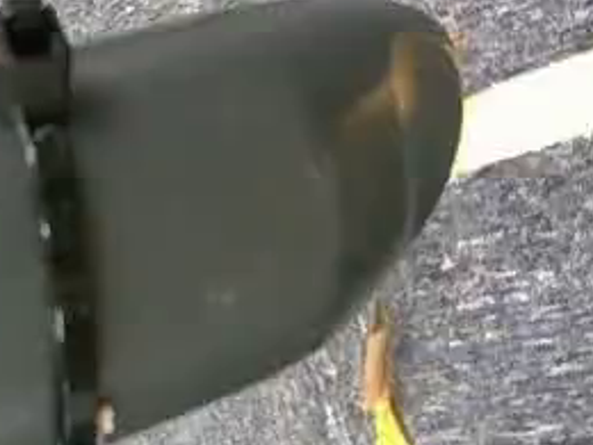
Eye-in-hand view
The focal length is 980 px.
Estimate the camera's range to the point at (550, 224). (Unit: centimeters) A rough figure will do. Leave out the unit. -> 61
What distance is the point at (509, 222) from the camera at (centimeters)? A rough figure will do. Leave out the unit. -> 62
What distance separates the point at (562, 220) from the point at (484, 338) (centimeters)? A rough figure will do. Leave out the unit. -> 9
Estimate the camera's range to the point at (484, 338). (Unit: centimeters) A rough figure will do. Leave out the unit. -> 65
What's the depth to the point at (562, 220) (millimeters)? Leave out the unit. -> 602
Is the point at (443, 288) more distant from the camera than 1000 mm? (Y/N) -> N
